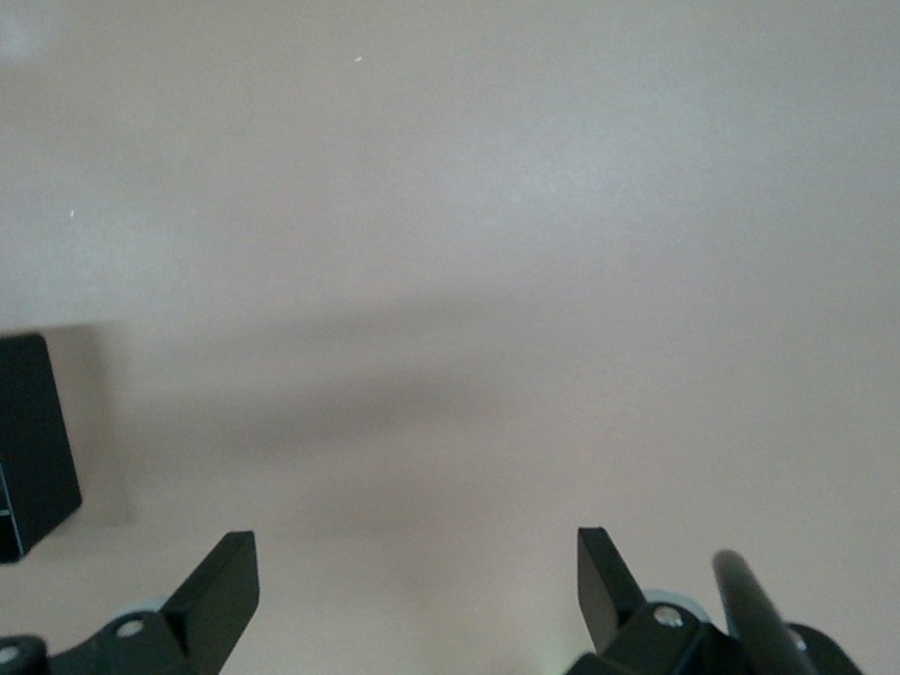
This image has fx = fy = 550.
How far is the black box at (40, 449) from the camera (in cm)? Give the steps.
Actual span ≈ 22.8 cm
Edge pixels: (40, 336), (40, 539)
Apparent span = 539 − 336 = 203 px
Distance = focal length × actual span ÷ apparent span = 550 × 22.8 ÷ 203 = 61.8 cm
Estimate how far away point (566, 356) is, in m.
0.607
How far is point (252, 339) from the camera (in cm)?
62.5
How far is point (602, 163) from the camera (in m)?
0.567
